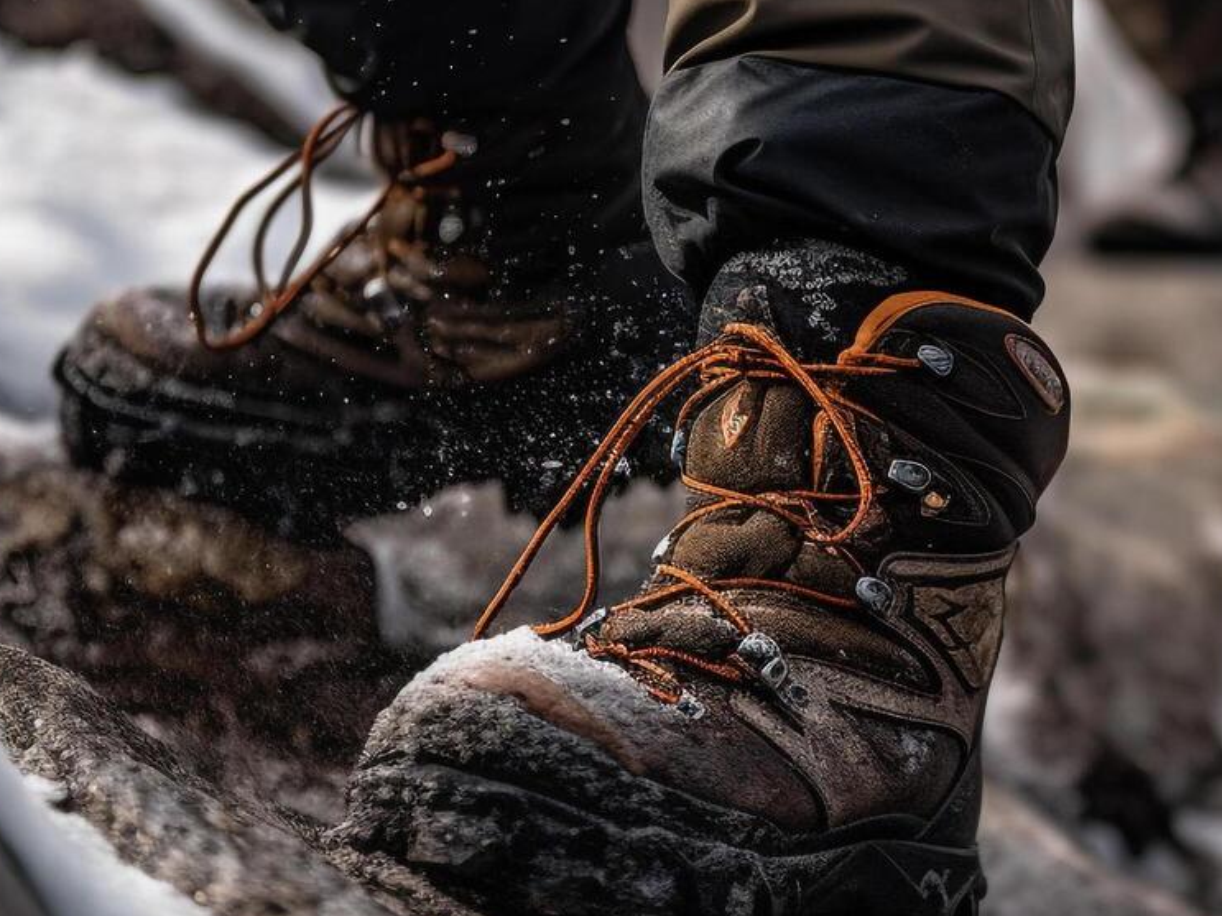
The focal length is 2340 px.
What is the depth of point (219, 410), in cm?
119.3
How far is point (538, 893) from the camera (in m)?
0.81
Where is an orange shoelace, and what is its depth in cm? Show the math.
Position in the image: (791, 505)
Edge pixels: (555, 635), (859, 347)
Size in pixels = sqrt((859 - 555)**2 + (635 - 347)**2) = 419 px
Physical size ~ 15.9 cm
Depth = focal length * physical size / size in pixels = 2340 * 15.9 / 419 = 88.8 cm
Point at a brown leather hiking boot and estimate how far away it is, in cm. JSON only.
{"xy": [754, 666], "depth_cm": 85.6}
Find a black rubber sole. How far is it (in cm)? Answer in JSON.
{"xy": [673, 882], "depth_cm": 81.3}
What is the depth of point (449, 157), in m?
1.16
